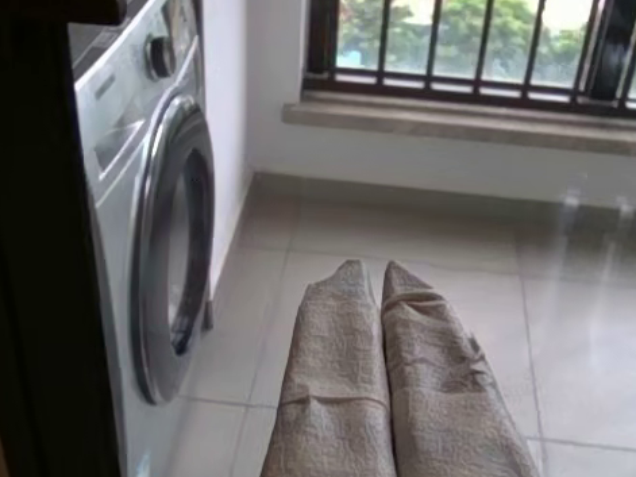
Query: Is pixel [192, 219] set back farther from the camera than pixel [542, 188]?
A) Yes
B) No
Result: B
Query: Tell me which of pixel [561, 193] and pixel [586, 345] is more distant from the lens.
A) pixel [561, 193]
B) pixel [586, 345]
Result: A
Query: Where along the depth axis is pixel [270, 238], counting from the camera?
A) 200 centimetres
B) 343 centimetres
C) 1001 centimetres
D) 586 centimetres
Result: A
